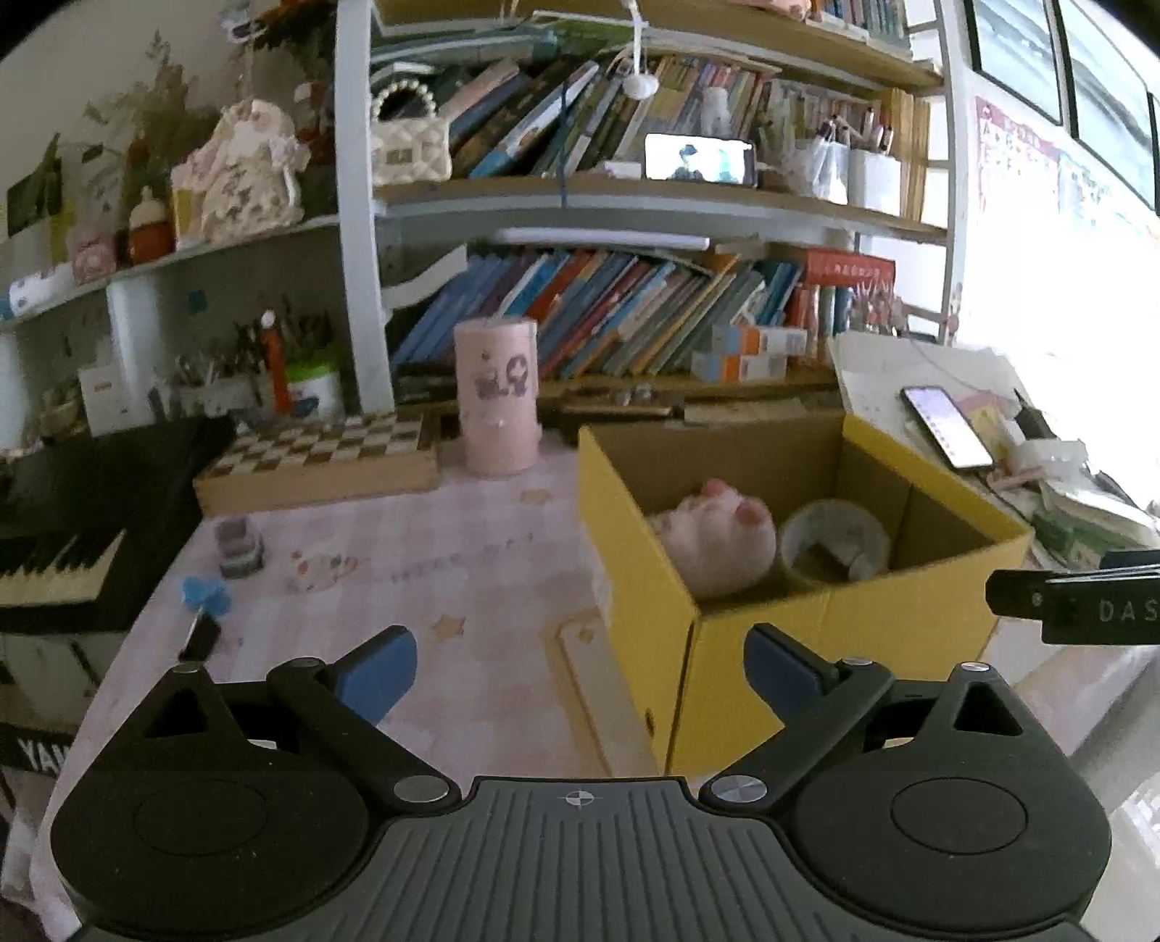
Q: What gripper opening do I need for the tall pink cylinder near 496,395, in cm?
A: 8.5 cm.
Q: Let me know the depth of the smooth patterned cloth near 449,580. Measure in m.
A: 0.421 m.
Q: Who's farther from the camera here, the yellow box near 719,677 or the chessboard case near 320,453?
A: The chessboard case.
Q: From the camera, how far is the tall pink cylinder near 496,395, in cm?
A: 54.1 cm.
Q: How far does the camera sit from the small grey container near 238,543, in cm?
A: 40.5 cm.
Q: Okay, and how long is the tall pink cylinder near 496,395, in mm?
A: 170 mm.
